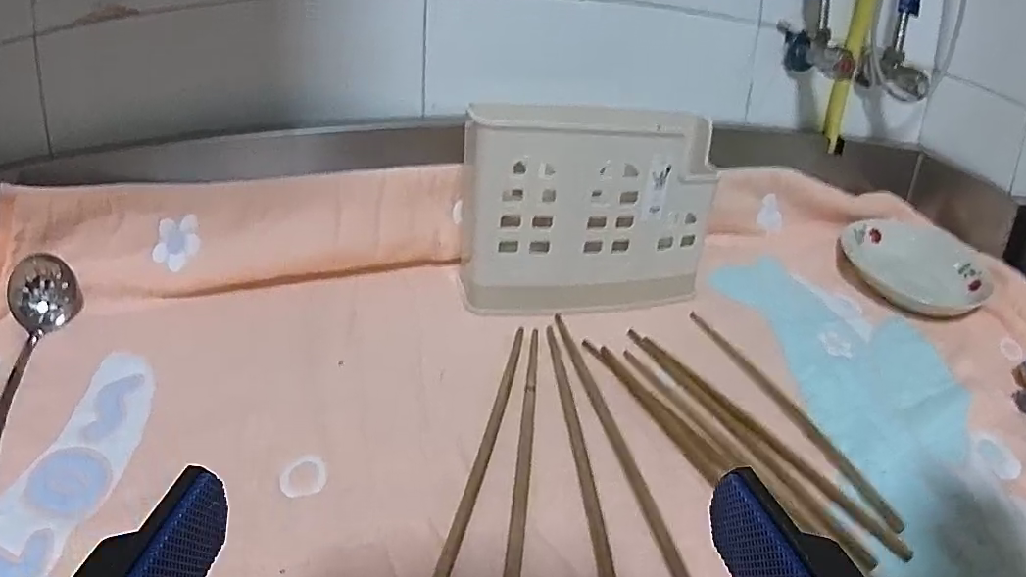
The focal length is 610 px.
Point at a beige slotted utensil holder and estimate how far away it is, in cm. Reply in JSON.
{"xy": [586, 224], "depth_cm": 41.7}
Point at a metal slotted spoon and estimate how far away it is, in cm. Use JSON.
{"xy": [13, 376], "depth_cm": 34.0}
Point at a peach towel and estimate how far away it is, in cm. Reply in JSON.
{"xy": [317, 357], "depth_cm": 38.7}
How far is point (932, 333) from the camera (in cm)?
43.5
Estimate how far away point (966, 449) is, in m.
0.309
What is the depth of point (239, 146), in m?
0.437
